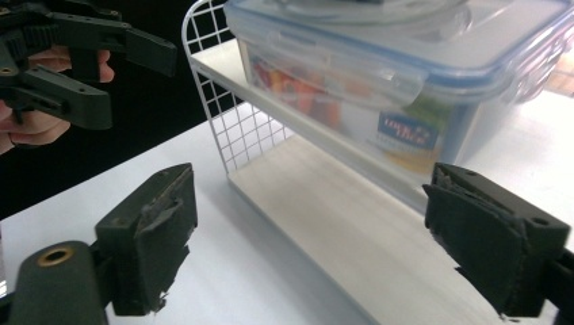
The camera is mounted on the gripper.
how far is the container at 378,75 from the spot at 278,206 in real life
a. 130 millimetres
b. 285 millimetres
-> b. 285 millimetres
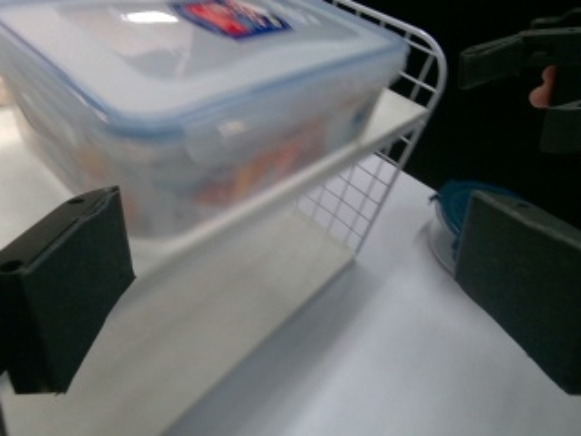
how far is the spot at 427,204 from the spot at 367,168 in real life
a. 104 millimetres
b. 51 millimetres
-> a. 104 millimetres
